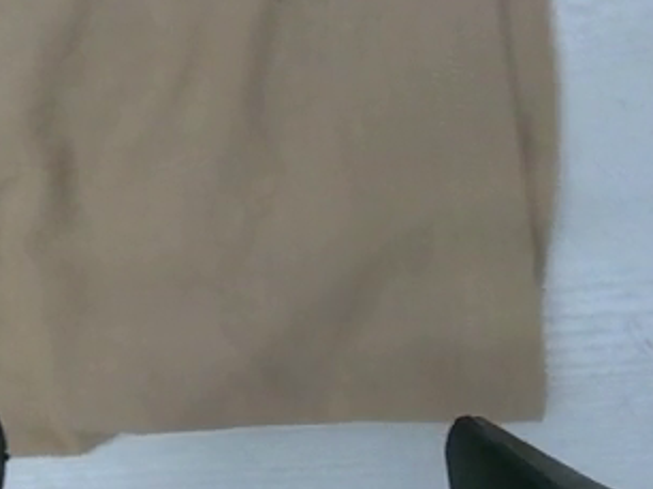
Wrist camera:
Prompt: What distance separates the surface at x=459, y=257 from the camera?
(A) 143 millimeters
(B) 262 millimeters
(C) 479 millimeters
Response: (B) 262 millimeters

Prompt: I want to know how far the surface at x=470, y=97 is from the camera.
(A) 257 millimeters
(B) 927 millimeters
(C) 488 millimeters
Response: (A) 257 millimeters

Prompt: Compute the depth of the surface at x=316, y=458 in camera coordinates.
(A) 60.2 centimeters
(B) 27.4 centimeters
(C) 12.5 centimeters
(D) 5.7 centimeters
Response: (B) 27.4 centimeters

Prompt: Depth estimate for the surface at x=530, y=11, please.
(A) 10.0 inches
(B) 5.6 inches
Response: (A) 10.0 inches

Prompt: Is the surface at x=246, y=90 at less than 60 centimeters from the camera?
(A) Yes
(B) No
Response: (A) Yes

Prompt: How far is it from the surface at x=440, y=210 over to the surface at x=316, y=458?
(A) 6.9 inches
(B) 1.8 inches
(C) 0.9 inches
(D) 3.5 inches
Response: (D) 3.5 inches

